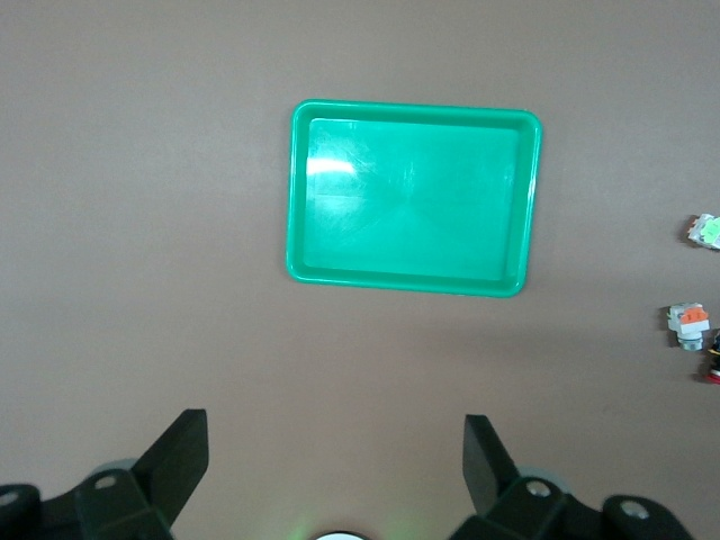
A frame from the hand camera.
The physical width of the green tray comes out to 33.6 cm.
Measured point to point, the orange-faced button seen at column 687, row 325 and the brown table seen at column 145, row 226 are 79.0 cm apart.
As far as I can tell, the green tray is 62.0 cm from the camera.
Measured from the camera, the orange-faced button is 59.9 cm away.
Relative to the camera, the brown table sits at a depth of 64.9 cm.
